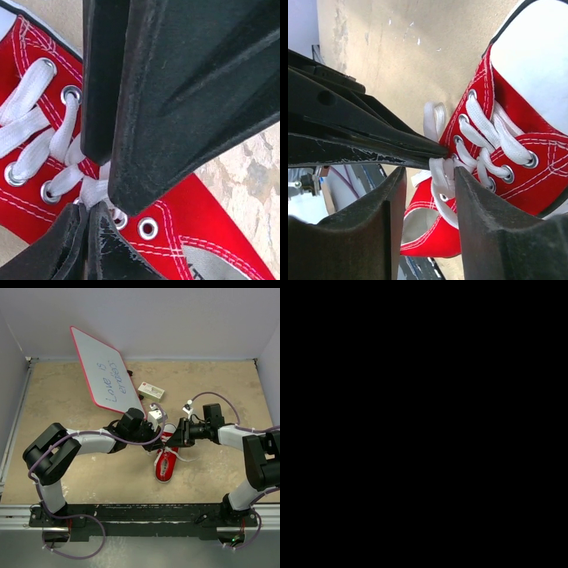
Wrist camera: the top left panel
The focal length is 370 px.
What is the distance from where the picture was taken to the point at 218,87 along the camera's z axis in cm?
10.9

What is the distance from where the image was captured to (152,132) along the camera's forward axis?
4.24 inches

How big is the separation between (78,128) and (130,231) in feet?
0.160

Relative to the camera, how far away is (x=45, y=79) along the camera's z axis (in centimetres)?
15.3

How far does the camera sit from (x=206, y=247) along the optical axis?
0.565 feet

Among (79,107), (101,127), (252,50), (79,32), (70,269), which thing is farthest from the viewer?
(79,32)

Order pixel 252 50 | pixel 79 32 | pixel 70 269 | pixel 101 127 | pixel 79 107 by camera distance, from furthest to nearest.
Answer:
1. pixel 79 32
2. pixel 79 107
3. pixel 101 127
4. pixel 252 50
5. pixel 70 269

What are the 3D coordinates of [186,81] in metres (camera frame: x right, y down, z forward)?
(0.012, -0.016, 0.104)

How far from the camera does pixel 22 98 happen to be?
0.147 m

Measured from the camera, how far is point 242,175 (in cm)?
25.8

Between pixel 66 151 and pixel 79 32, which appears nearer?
pixel 66 151

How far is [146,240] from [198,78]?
8.2cm

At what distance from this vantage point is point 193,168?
119 millimetres

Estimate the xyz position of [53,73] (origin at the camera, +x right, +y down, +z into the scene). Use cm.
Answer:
(-3.7, -2.8, 15.6)

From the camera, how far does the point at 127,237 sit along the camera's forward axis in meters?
0.155

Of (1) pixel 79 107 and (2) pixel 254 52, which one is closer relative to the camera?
(2) pixel 254 52

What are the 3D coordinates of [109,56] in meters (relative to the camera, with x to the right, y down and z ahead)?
(-0.011, -0.028, 0.126)

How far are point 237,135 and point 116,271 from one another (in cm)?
5.7

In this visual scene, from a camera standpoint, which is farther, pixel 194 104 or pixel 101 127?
pixel 101 127

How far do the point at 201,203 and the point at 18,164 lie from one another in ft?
0.289

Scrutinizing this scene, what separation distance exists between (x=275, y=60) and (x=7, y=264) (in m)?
0.090

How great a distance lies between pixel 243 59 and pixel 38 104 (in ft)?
0.282

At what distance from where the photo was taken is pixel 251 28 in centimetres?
10.1
